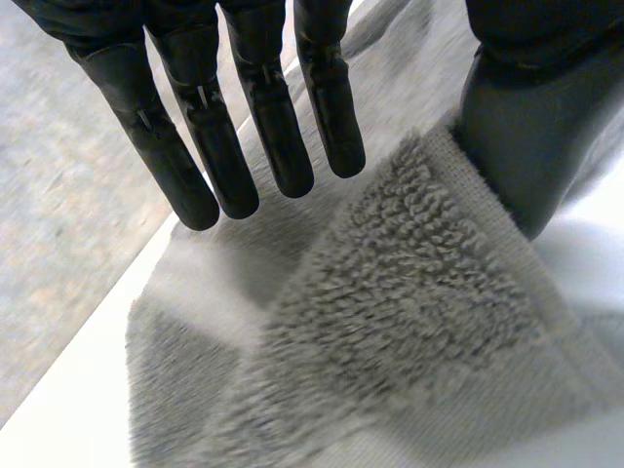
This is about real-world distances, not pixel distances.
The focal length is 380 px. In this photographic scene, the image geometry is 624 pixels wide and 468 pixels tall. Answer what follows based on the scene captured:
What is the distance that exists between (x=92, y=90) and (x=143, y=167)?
4.74 inches

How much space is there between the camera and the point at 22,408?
17.95 inches

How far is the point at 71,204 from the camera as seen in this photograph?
51.7 centimetres

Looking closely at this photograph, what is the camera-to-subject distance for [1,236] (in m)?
0.477

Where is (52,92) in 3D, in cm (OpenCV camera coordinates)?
(-34.3, -19.1, 49.9)

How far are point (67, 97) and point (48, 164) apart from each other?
0.093 metres

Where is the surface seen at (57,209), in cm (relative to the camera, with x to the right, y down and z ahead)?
(-34.2, -3.8, 50.7)

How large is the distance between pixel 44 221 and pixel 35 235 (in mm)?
20

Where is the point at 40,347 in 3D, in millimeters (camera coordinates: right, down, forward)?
(-362, 147, 503)

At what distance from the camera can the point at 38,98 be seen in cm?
49.1

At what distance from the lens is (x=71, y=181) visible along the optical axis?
1.690ft

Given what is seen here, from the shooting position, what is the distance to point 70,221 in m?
0.517

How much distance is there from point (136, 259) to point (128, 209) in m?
0.075

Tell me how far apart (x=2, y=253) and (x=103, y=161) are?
17.0cm

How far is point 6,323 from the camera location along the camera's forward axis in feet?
1.586

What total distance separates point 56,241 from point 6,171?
0.338 ft

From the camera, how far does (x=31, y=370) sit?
1.637ft

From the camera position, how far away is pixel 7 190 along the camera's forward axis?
479 millimetres
